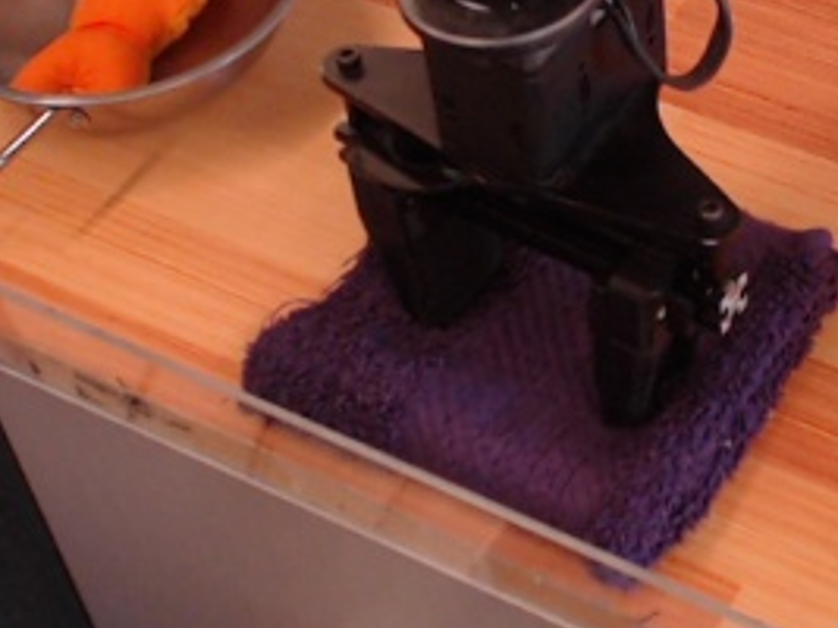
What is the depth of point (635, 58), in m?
0.397
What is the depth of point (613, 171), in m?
0.388
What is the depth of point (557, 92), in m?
0.373
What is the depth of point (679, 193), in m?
0.383
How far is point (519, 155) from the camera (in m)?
0.379
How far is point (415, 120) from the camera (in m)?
0.400
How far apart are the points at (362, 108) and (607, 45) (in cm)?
6.0
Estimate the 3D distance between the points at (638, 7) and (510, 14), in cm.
4.2
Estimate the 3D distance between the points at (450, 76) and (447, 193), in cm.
4.6
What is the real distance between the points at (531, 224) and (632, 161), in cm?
2.9
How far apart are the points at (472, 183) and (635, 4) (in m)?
0.049
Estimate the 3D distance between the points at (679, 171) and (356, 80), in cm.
7.6
